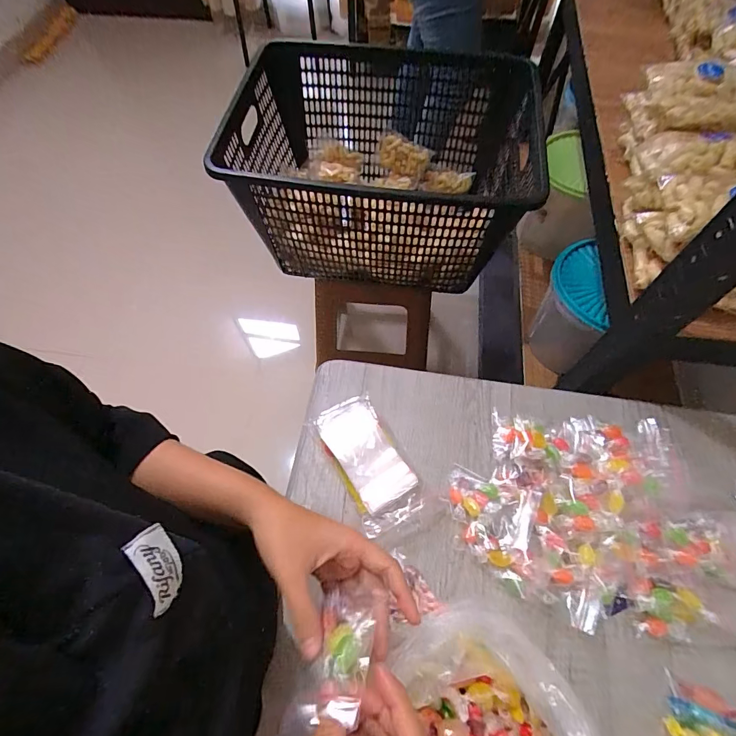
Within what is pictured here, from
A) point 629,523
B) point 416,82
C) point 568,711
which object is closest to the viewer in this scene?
point 568,711

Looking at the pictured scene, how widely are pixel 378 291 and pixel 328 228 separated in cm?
23.1

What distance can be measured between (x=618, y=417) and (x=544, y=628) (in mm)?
249

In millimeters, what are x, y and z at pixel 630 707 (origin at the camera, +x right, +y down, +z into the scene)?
(239, 309, 368)

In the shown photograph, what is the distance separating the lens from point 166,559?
18.8cm

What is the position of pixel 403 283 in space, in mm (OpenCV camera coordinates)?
(79, -189, 900)

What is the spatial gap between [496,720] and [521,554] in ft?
0.443

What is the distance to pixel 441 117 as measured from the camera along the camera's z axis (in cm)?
93.5

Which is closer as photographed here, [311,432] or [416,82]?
[311,432]

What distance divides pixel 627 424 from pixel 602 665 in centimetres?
24.8

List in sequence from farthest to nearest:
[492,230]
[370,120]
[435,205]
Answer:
[370,120]
[492,230]
[435,205]

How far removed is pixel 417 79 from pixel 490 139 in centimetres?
21.2

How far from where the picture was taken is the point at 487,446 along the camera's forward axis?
474mm

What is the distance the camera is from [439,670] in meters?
0.292

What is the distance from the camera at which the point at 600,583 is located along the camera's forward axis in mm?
390

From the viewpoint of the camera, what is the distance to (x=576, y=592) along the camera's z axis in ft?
1.308

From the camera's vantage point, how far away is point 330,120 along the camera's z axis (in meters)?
0.983

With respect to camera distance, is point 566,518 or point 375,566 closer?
point 375,566

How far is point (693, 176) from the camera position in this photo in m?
0.411

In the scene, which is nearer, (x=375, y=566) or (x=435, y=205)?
(x=375, y=566)

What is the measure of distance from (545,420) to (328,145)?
2.787 feet

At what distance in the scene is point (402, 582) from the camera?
0.285 metres

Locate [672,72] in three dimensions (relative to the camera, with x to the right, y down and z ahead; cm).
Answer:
(38.0, -36.8, 50.5)
